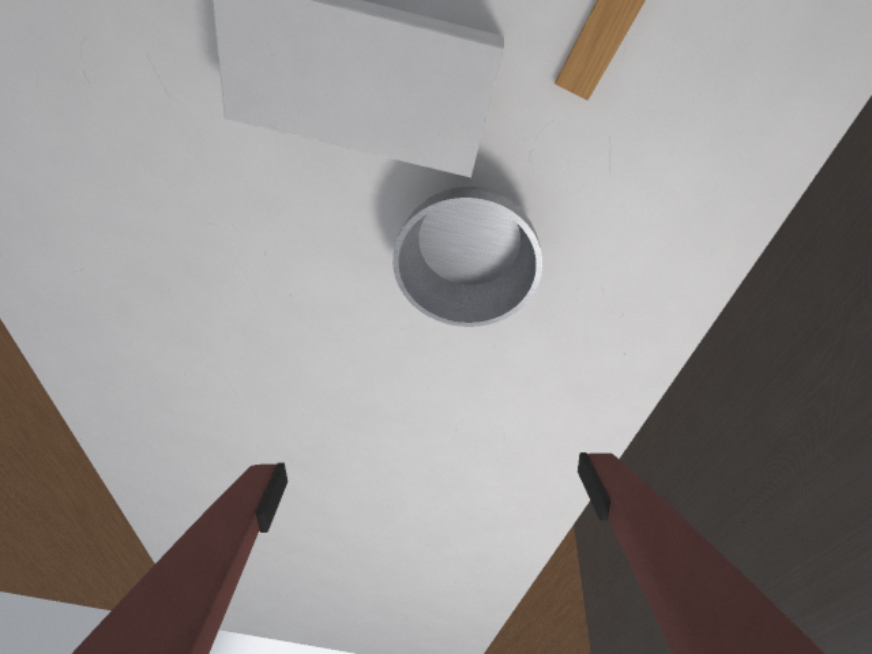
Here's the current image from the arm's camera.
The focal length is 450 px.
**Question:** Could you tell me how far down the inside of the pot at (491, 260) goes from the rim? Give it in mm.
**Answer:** 37 millimeters

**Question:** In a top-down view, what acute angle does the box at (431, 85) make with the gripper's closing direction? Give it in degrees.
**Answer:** 12 degrees

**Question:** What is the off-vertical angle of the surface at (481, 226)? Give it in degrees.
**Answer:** 90 degrees

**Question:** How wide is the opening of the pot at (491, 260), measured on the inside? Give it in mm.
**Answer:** 93 millimeters

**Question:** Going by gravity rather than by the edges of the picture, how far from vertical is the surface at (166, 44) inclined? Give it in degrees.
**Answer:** 90 degrees

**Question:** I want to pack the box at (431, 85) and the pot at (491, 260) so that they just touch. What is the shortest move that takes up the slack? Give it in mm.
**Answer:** 12 millimeters

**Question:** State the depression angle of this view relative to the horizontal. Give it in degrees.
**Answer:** 50 degrees

